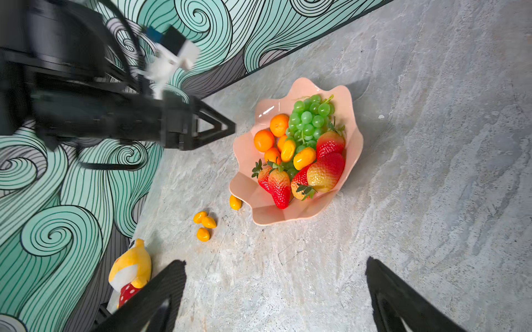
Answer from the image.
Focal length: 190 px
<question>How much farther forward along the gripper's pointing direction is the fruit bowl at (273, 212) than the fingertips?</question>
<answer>0.173 m</answer>
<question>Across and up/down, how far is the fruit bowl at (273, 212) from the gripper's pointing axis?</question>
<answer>0.003 m right; 0.114 m down</answer>
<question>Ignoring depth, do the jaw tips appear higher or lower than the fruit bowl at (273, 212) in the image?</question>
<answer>lower</answer>
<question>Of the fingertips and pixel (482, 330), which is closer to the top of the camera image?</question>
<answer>the fingertips</answer>
